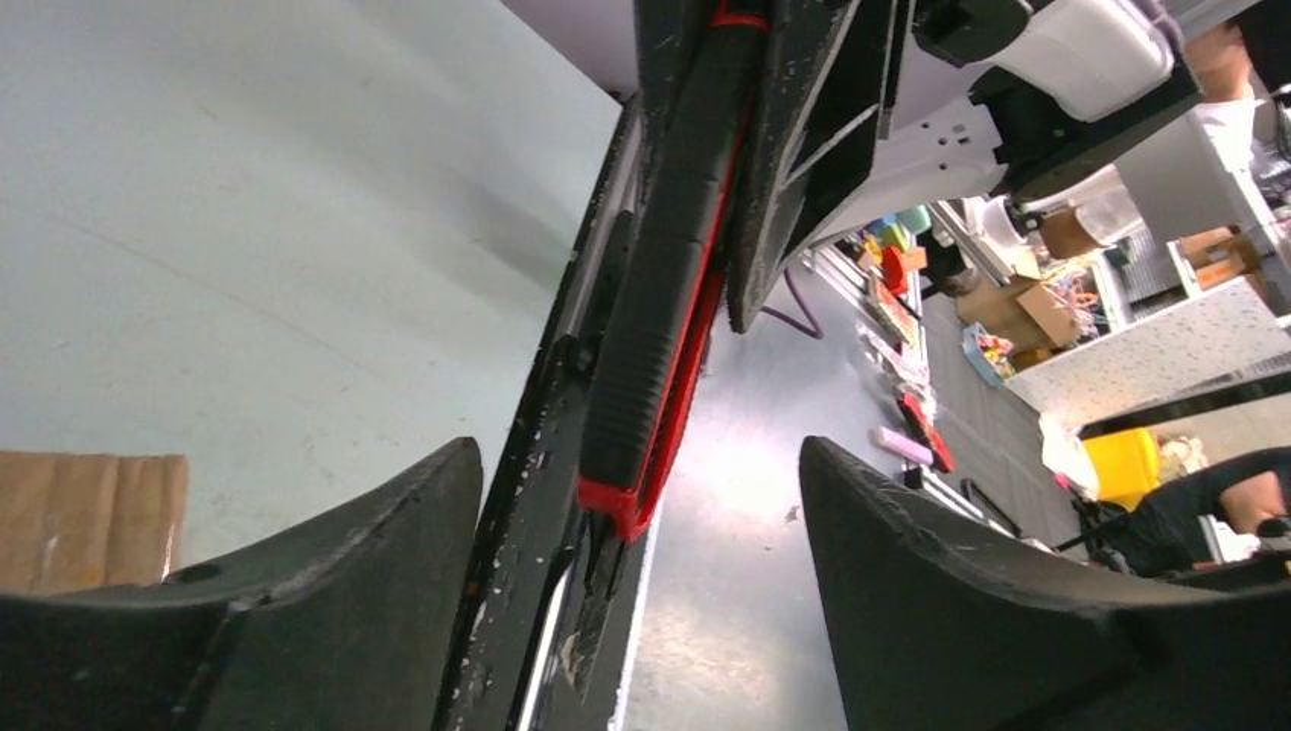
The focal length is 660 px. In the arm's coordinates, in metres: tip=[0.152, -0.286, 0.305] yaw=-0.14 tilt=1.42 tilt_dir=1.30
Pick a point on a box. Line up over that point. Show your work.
Box: at (92, 506)
Spot straight below the gripper: (639, 445)
Error right in the picture ≈ -0.096 m
Error up in the picture ≈ 0.008 m (as if seen from straight overhead; perspective puts the point's pixel below the landing spot)
Picture right, in the arm's axes = (cos(yaw), sin(yaw)) = (cos(-0.14), sin(-0.14)) = (0.990, -0.140)
Picture up, in the arm's axes = (-sin(yaw), cos(yaw)) = (0.140, 0.990)
Move = error right × picture right + error up × picture up = -0.096 × (0.990, -0.140) + 0.008 × (0.140, 0.990) = (-0.094, 0.021) m
Target = tip + move = (0.152, -0.286) + (-0.094, 0.021) = (0.058, -0.265) m
Distance to move = √((-0.094)² + 0.021²) = 0.096 m
Lined up before the move (within 0.02 m)? 0.096 ≥ 0.02, so no
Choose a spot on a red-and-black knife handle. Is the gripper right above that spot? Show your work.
Red-and-black knife handle: at (652, 319)
Spot straight below the gripper: (639, 445)
Error right in the picture ≈ -0.010 m
Error up in the picture ≈ 0.021 m
Picture right, in the arm's axes = (cos(yaw), sin(yaw)) = (cos(-0.14), sin(-0.14)) = (0.990, -0.140)
Picture up, in the arm's axes = (-sin(yaw), cos(yaw)) = (0.140, 0.990)
Move = error right × picture right + error up × picture up = -0.010 × (0.990, -0.140) + 0.021 × (0.140, 0.990) = (-0.007, 0.022) m
Target = tip + move = (0.152, -0.286) + (-0.007, 0.022) = (0.145, -0.264) m
Distance to move = √((-0.007)² + 0.022²) = 0.023 m
Lined up (within 0.02 m)? 0.023 ≥ 0.02, so no
